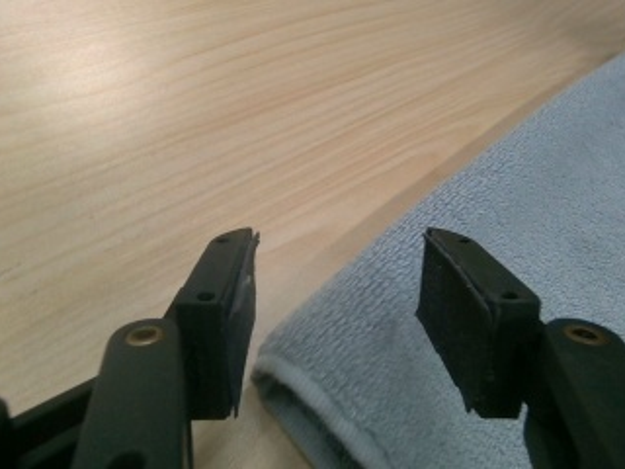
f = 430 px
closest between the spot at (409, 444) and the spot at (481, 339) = The spot at (481, 339).
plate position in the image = Not found.
